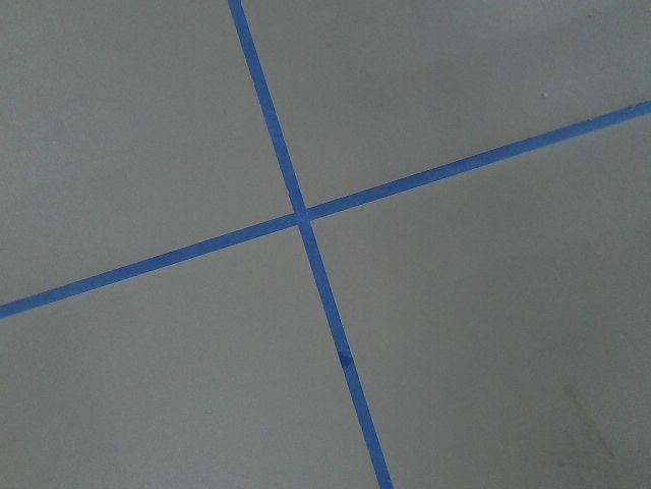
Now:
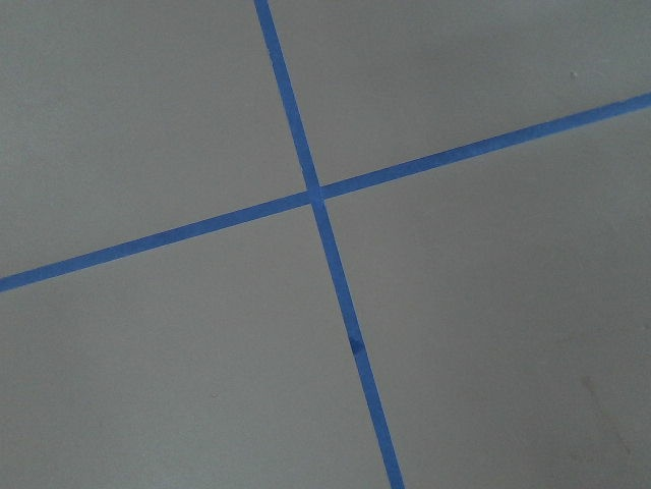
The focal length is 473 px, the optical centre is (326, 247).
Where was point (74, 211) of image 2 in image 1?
[73, 238]
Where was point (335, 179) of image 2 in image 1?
[320, 201]
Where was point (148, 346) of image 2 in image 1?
[145, 366]
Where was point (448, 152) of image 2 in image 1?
[427, 172]
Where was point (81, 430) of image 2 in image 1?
[83, 448]
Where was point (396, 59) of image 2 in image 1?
[375, 85]
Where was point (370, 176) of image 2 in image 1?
[354, 197]
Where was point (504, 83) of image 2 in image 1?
[478, 105]
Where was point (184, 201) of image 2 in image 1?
[177, 225]
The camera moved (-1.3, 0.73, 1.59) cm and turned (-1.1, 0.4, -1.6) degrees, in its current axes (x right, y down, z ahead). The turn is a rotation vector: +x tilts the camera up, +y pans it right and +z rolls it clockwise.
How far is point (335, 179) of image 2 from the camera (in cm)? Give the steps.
In image 1: (320, 201)
Lens distortion: small
Without the rotation = (320, 201) rotated by (1.1, -0.4, 1.6) degrees = (318, 192)
Disparity in x = 318 - 335 = -17 px
Pixels from centre = 318 - 326 = -8 px
Depth = (focal length * move right - pixels from centre * move ahead) / disparity = (473 * (-1.3) - (-8) * 1.59) / (-17) = (-614.9 - (-12.72)) / (-17) = -602.18 / (-17) = 35.4 cm
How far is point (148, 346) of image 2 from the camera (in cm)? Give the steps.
In image 1: (145, 366)
Lens distortion: small
Without the rotation = (145, 366) rotated by (1.1, -0.4, 1.6) degrees = (139, 352)
Disparity in x = 139 - 148 = -9 px, too small to triangulate
Estimated depth ≈ 36.1 cm
